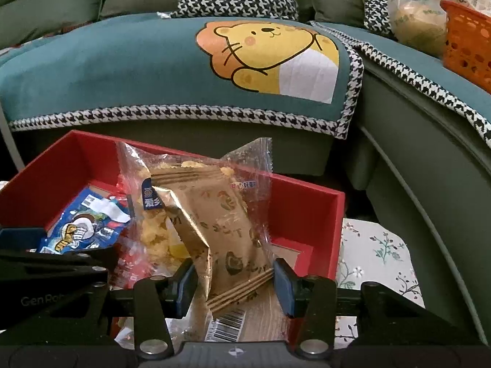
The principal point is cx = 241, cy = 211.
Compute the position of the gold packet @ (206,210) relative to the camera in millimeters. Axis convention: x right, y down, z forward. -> -16, 3, 146
